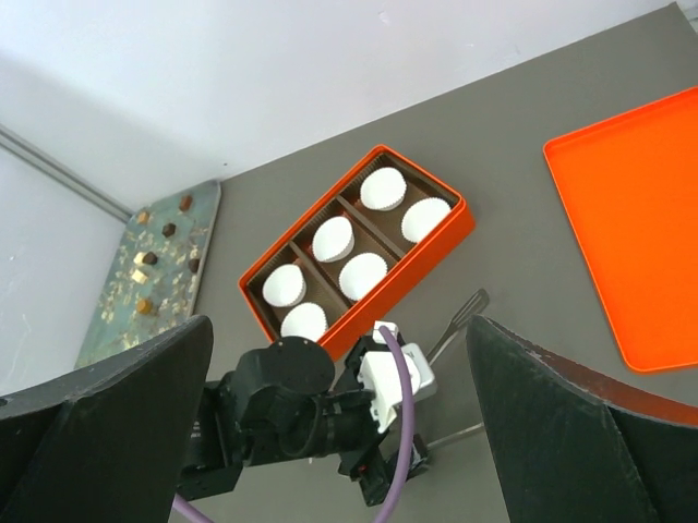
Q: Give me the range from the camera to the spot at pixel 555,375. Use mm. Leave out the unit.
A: 90
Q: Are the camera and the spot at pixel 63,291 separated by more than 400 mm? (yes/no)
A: yes
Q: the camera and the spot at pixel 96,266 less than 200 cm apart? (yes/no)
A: yes
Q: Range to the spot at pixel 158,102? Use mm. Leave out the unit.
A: 788
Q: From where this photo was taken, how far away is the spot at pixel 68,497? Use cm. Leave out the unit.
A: 7.2
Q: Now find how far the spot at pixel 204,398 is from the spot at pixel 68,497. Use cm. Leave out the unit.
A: 28.8
